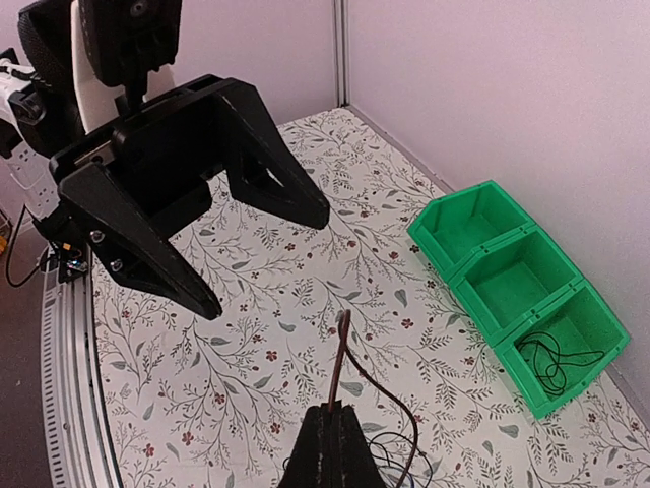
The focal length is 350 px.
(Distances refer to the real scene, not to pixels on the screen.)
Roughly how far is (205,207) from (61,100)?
14.8cm

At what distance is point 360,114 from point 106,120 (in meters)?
0.832

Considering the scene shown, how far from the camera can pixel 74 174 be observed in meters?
0.108

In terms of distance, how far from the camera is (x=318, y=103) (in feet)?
3.063

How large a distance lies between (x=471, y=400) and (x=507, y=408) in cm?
5.4

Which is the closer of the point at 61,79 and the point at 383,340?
the point at 61,79

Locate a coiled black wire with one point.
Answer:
(554, 362)

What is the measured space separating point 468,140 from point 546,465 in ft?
1.806

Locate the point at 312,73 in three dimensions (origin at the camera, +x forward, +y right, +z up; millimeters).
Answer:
(861, -38, 453)

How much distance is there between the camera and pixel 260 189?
0.561 feet

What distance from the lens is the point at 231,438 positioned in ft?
1.275

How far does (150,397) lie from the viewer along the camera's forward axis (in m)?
0.424

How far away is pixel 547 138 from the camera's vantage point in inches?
16.68

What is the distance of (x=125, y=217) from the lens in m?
0.110

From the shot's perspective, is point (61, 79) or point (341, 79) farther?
point (341, 79)

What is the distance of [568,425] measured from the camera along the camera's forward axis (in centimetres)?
35.6

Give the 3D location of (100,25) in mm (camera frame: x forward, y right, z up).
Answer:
(83, -76, 72)
